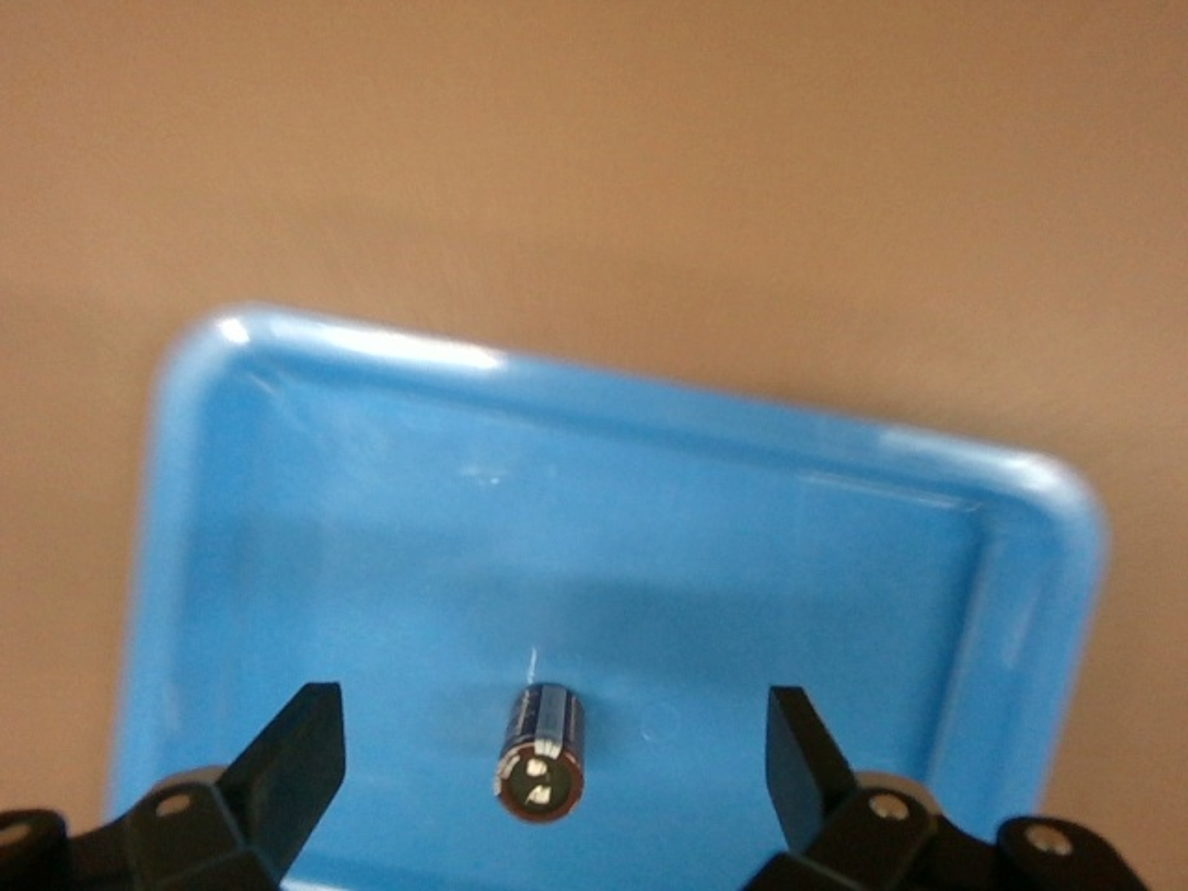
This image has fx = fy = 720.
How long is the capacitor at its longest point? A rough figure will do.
0.05 meters.
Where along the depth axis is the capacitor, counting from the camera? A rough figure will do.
0.23 meters.
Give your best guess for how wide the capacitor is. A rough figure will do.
0.03 meters.
